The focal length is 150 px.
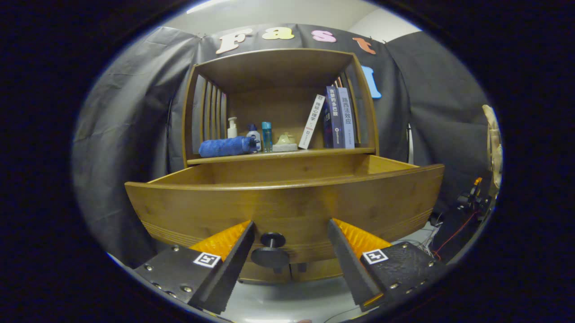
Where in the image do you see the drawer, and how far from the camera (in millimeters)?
[287, 204], 140 millimeters

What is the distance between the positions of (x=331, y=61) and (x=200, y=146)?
56.7cm

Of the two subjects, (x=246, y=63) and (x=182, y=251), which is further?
(x=246, y=63)

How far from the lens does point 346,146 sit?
0.469 metres

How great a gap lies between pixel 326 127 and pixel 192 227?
1.872ft

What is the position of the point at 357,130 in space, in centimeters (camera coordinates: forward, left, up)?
(44.8, -22.8, 14.5)

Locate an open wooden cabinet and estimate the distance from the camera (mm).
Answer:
(274,67), 429 mm

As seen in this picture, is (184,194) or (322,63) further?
(322,63)

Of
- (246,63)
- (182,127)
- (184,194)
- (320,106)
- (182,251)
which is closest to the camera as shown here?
(182,251)

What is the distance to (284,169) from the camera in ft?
1.483

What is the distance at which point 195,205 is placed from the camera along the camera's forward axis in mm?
139

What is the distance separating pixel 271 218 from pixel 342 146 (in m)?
0.425

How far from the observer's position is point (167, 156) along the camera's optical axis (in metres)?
0.611

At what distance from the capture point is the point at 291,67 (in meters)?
0.437

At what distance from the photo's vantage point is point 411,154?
80.8 cm

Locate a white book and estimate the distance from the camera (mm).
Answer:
(311, 121), 526 mm

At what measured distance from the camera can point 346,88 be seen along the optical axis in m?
0.434

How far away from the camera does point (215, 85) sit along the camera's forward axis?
487 millimetres

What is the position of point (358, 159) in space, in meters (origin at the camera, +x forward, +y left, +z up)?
(0.422, -0.211, 0.030)

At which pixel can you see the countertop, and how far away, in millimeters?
(310,153), 363 millimeters

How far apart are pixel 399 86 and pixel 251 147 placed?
3.809 ft
